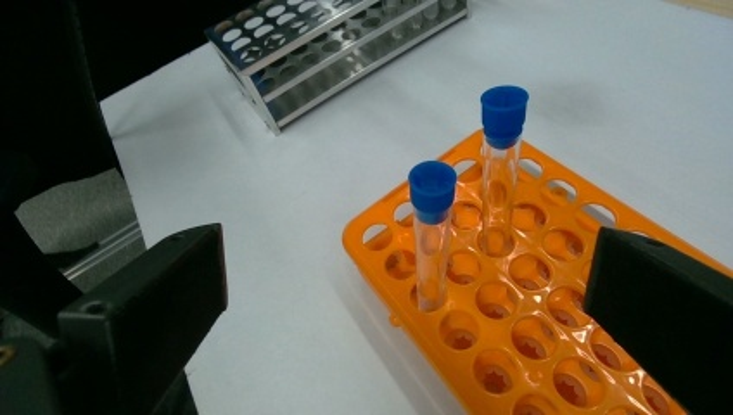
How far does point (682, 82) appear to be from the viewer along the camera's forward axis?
0.283 metres

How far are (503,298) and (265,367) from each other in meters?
0.150

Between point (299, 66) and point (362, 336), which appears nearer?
point (362, 336)

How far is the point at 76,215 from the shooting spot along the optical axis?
145.2 cm

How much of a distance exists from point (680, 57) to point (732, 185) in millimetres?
129

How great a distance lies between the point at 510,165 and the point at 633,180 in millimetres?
153

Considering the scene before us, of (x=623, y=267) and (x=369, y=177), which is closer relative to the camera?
(x=623, y=267)

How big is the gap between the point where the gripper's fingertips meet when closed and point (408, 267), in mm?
89

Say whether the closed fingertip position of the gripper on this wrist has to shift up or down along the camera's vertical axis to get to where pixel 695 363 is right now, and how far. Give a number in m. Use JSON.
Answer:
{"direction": "down", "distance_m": 0.019}

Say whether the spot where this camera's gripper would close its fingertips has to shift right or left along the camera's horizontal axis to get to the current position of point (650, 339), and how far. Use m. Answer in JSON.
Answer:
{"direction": "right", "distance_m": 0.048}

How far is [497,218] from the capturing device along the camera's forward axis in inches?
6.89

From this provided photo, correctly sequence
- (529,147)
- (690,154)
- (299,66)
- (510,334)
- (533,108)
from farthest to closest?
(299,66), (533,108), (690,154), (529,147), (510,334)

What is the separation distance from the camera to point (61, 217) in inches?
57.79

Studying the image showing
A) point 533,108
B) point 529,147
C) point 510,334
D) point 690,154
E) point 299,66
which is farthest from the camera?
point 299,66

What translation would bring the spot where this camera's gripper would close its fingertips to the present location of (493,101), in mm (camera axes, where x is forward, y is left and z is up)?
(21, -37, 47)

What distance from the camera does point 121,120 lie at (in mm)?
441

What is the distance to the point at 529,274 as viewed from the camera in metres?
0.183

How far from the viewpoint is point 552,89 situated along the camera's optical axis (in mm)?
310

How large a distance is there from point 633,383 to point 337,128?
27.7 cm

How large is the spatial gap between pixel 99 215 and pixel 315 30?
1.480m

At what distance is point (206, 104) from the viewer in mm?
419

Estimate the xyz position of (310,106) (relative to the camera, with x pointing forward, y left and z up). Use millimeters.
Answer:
(360, 53, 98)

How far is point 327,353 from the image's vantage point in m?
0.229

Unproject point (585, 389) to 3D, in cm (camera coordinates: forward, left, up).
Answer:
(14.9, -8.8, -7.3)

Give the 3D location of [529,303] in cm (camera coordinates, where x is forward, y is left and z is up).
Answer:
(16.9, -7.5, -4.3)

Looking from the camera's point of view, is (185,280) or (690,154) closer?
(185,280)

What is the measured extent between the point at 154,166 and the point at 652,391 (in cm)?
41.5
